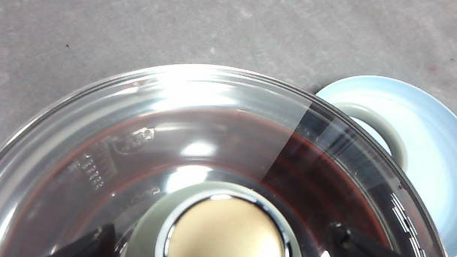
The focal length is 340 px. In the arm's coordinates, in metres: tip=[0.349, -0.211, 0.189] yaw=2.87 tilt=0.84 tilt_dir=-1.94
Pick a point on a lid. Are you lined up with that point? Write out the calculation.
Lid: at (141, 137)
Spot straight below the gripper: (221, 233)
Error right in the image ≈ -0.042 m
Error up in the image ≈ 0.070 m
Image right, in the arm's axes = (cos(yaw), sin(yaw)) = (cos(2.87), sin(2.87)) = (-0.963, 0.268)
Image up, in the arm's axes = (-sin(yaw), cos(yaw)) = (-0.268, -0.963)
Move = error right × image right + error up × image up = -0.042 × (-0.963, 0.268) + 0.070 × (-0.268, -0.963) = (0.022, -0.079) m
New position = tip + move = (0.349, -0.211) + (0.022, -0.079) = (0.371, -0.290) m
Length of the move = √(0.022² + (-0.079)²) = 0.082 m
Lined up (within 0.02 m)? 0.082 ≥ 0.02, so no
